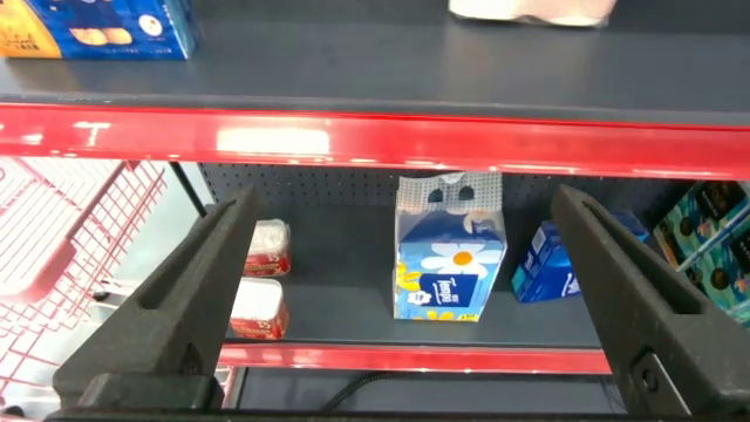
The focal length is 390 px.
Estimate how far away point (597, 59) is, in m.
0.335
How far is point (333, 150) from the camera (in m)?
0.283
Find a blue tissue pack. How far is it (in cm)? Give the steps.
Pixel: (451, 244)
Opposite edges: (396, 244), (505, 247)
Size in pixels = sqrt((505 - 396)^2 + (247 - 244)^2) = 109 px
True size ≈ 13.5 cm
Depth = focal length * true size / size in pixels = 390 * 13.5 / 109 = 48.3 cm
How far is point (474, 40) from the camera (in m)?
0.357
